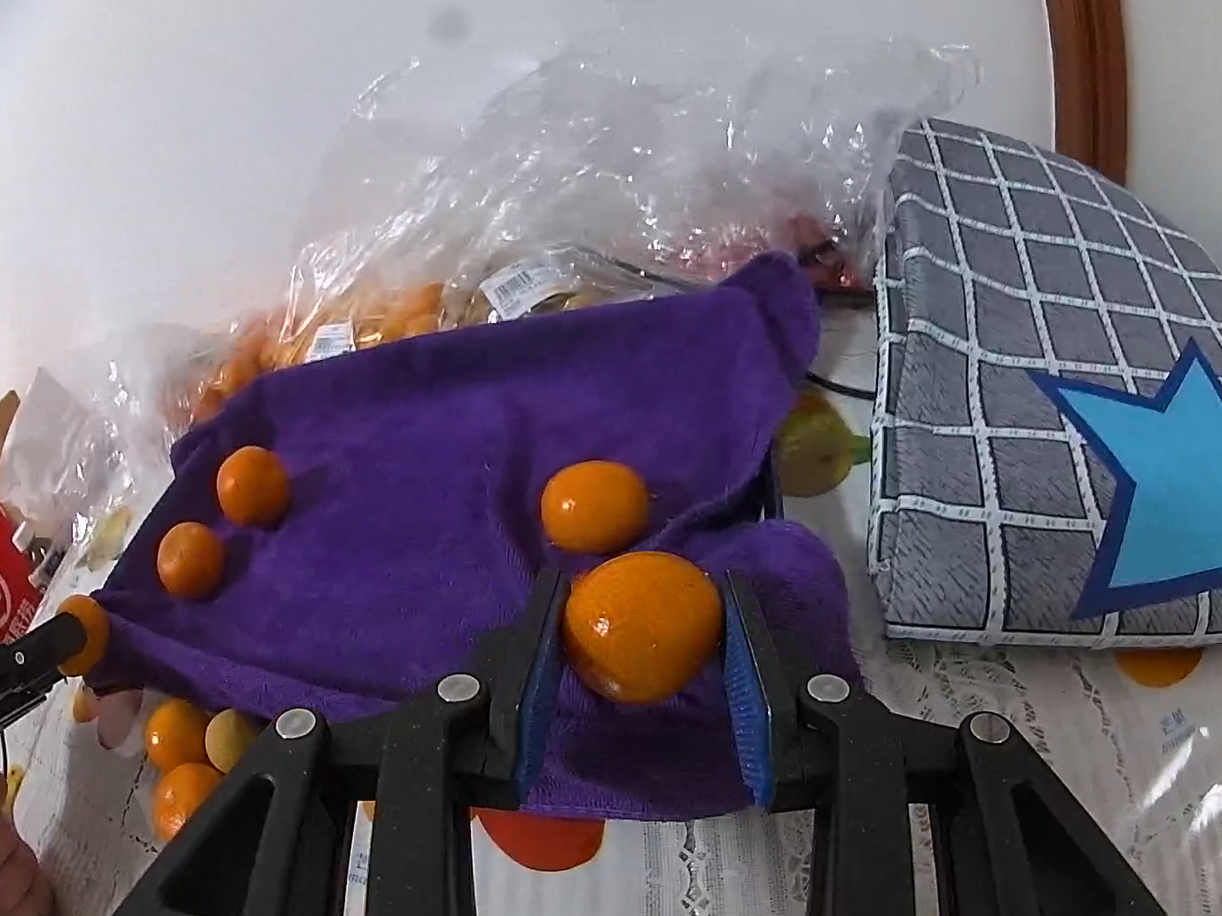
1. To reach the grey checked cushion at [1019, 264], which way would the small orange at [644, 616] need to slide across the image, right or left?
right
2. Which direction, right or left, would a robot push the small orange at [644, 616] to get it to the purple towel at [422, 452]?
left
3. Is the small orange at [644, 616] too wide to be grasped by fingers that can open only to 20 mm?
Yes
4. To drag the purple towel at [422, 452] across to the small orange at [644, 616], does it go up or down in the image?
down
5. With respect to the camera, is the purple towel at [422, 452] moved farther or closer when it's brought to the small orange at [644, 616]?
closer
